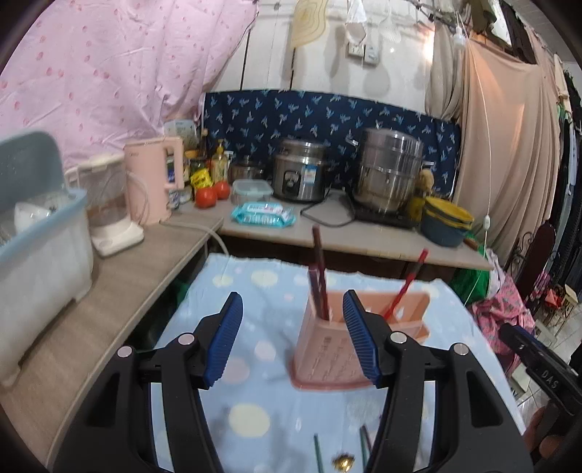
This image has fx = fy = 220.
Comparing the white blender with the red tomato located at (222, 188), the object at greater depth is the red tomato.
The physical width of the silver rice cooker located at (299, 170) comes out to 0.217 m.
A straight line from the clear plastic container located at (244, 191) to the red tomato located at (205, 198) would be 0.148 m long.
